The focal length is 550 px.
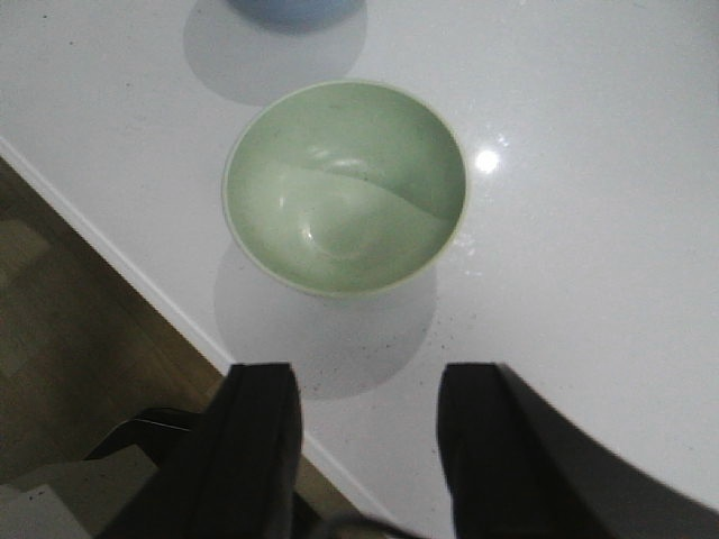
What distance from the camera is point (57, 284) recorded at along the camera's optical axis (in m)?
1.275

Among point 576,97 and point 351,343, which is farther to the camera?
point 576,97

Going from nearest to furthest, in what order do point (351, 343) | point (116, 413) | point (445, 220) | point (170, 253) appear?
point (445, 220) → point (351, 343) → point (170, 253) → point (116, 413)

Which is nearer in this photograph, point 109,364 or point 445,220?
point 445,220

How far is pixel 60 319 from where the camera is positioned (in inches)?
48.96

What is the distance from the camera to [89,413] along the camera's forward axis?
3.821ft

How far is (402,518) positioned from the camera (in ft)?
0.963

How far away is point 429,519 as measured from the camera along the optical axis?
29.3 centimetres

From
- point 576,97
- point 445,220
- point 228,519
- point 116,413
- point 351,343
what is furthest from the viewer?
point 116,413

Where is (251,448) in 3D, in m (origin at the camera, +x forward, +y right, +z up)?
(0.084, -0.016, -0.029)

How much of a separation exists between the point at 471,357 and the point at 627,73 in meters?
0.237

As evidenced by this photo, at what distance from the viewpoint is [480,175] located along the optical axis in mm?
368

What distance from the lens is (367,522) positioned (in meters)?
0.294

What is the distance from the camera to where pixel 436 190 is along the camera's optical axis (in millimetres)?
319

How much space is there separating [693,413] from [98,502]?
2.291ft

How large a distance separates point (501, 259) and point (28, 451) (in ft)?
3.837

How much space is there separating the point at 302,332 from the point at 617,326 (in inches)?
7.31

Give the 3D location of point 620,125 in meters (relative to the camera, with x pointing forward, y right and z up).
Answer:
(0.379, 0.180, 0.089)

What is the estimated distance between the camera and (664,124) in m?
0.378

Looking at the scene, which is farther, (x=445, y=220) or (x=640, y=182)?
(x=640, y=182)

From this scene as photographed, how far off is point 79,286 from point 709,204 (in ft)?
4.121

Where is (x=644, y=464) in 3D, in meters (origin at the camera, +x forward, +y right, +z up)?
(0.299, 0.155, -0.111)

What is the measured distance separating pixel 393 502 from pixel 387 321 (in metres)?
0.099
